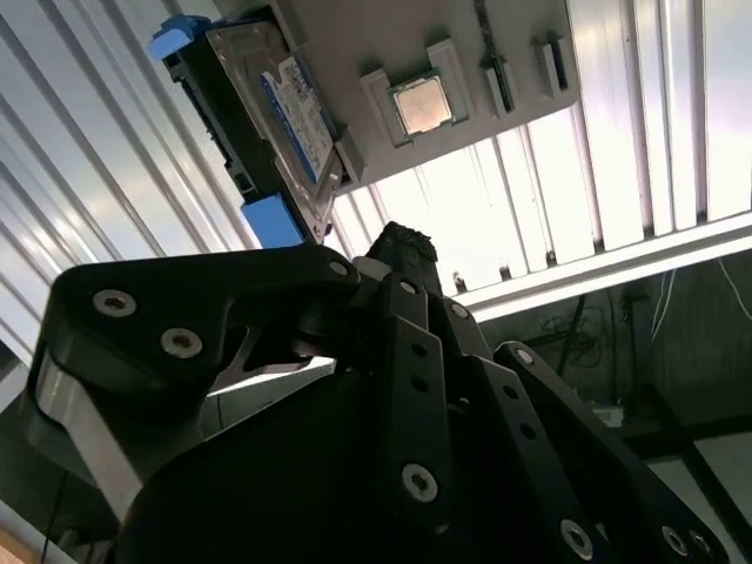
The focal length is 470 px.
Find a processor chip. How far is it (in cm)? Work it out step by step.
Position in the image: (421, 102)
Edge pixels: (414, 80), (430, 130)
Apparent span = √((430 − 414)² + (130 − 80)²) = 52 px
Real span ≈ 3.5 cm
Distance from the camera = focal length × real span ÷ apparent span = 470 × 3.5 ÷ 52 = 31.6 cm
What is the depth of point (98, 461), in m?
0.068
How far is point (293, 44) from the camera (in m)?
0.282
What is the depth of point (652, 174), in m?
0.356
